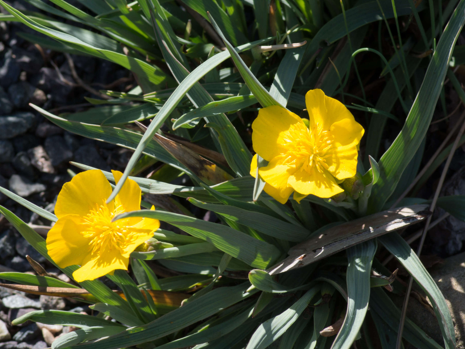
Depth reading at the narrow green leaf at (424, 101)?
Approximately 171 mm.
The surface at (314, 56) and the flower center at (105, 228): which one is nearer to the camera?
Going with the flower center at (105, 228).
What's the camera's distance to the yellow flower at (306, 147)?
It's 166 mm away.
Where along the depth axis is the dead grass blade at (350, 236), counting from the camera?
Estimated at 180 mm.
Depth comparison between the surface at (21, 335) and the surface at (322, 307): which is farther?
That's the surface at (21, 335).
